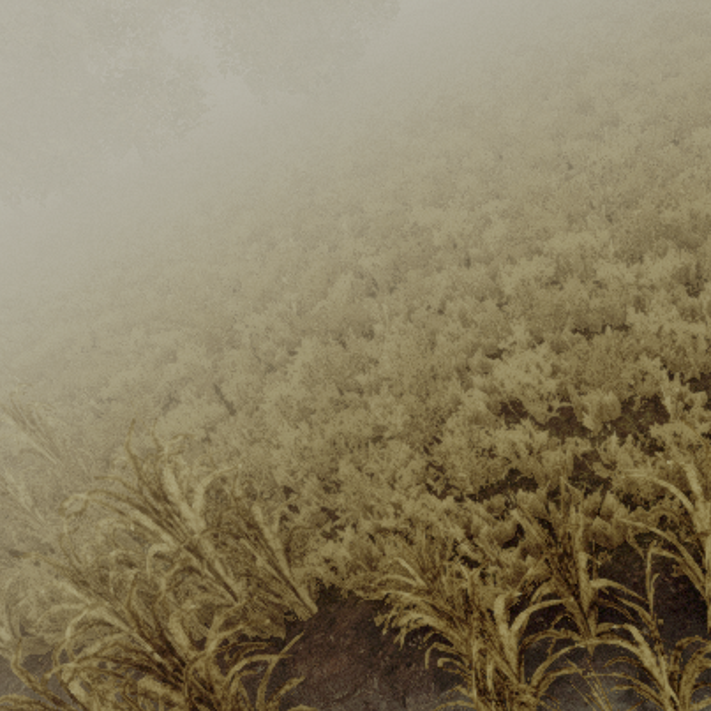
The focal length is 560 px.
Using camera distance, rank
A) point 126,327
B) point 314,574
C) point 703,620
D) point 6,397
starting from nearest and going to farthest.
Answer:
point 703,620
point 314,574
point 6,397
point 126,327

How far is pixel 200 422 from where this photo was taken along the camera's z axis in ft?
21.8

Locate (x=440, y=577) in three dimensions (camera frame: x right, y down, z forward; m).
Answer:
(0.51, 1.31, 3.36)

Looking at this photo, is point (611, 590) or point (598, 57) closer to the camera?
point (611, 590)

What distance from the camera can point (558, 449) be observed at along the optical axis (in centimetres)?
473

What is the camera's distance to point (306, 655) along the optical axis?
4.40 meters

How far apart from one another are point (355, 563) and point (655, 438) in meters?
2.70

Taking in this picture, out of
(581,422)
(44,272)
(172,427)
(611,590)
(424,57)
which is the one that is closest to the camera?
(611,590)

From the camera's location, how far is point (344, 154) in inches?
585

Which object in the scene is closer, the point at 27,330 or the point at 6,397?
the point at 6,397

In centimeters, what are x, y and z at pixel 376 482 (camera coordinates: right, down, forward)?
(21, 112, 504)

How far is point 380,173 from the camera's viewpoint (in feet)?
42.1

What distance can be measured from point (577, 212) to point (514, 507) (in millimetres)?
4529

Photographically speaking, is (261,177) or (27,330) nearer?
(27,330)

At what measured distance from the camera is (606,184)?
27.8 ft

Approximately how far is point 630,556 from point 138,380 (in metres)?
6.76

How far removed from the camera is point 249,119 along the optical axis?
3023 cm

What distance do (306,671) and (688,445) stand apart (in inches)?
136

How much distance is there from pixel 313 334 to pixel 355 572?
12.7 ft

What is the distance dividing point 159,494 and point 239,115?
3389 cm

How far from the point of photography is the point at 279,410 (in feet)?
21.4

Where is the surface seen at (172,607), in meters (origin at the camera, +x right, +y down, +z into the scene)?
(-1.39, 1.94, 4.54)

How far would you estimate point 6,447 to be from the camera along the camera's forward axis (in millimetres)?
8615
